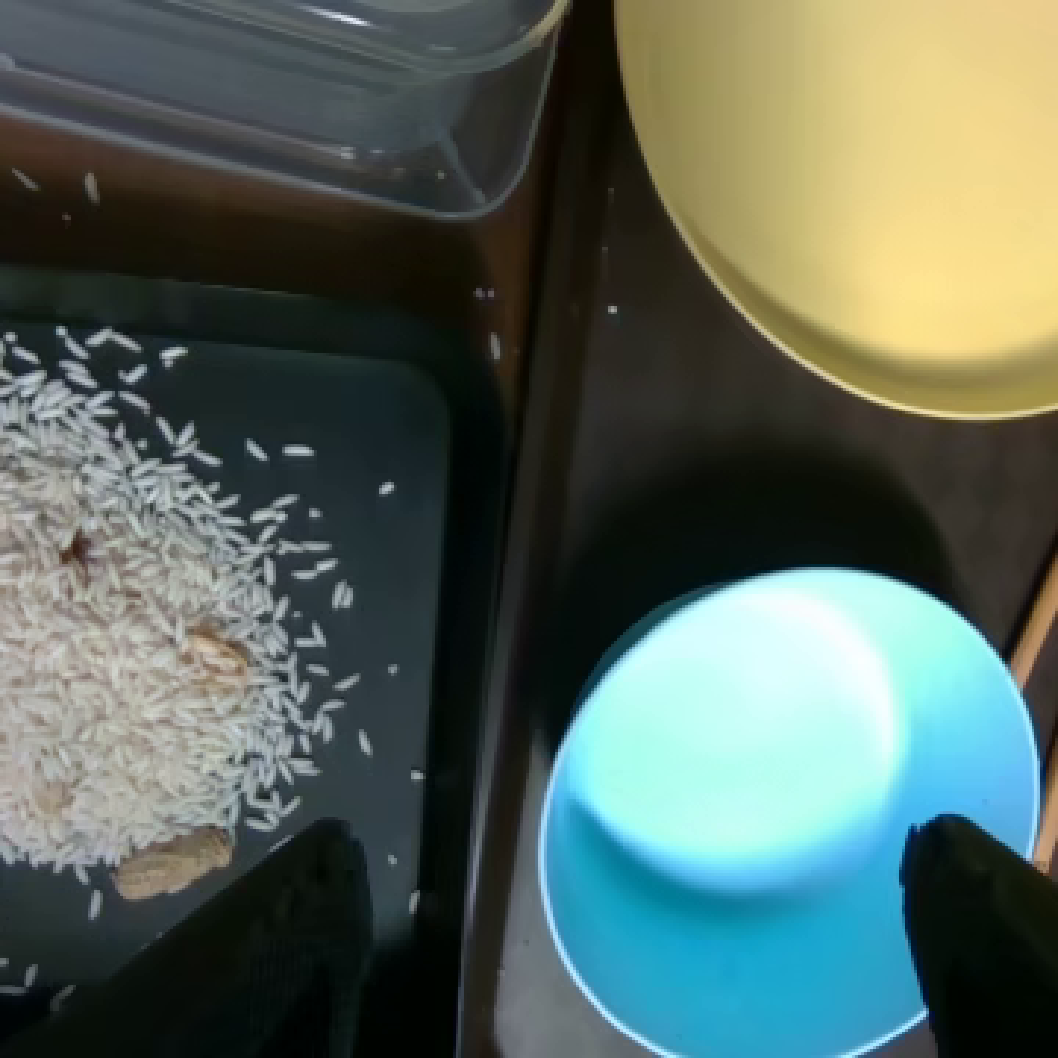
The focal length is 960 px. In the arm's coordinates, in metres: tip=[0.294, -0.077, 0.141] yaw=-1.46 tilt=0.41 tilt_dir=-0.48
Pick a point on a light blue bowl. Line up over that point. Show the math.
Light blue bowl: pixel (803, 718)
Spot straight below the gripper: (485, 600)
Offset right in the image: about 0.085 m
Offset up in the image: about -0.035 m
Image right, in the arm's axes = (cos(yaw), sin(yaw)) = (cos(-1.46), sin(-1.46)) = (0.111, -0.994)
Image up, in the arm's axes = (-sin(yaw), cos(yaw)) = (0.994, 0.111)
Move = offset right * image right + offset up * image up = 0.085 * (0.111, -0.994) + (-0.035) * (0.994, 0.111) = (-0.025, -0.088) m
New position = tip + move = (0.294, -0.077) + (-0.025, -0.088) = (0.269, -0.165) m
Length of the move = sqrt((-0.025)^2 + (-0.088)^2) = 0.091 m
Already lined up (within 0.02 m)? 0.091 >= 0.02, so no
